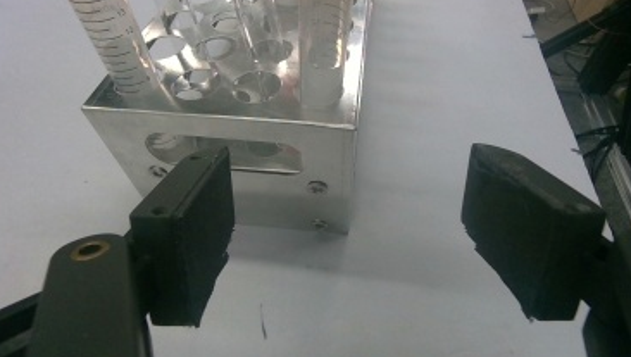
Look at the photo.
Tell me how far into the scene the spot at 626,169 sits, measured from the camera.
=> Approximately 108.5cm
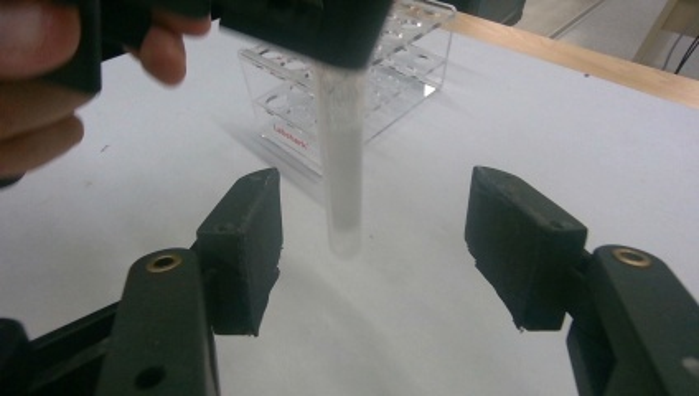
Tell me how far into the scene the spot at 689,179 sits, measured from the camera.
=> Approximately 25.1cm
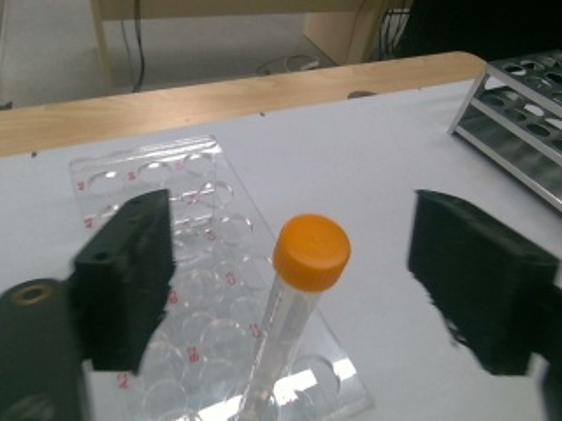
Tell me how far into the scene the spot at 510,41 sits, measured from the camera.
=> Approximately 110.5cm
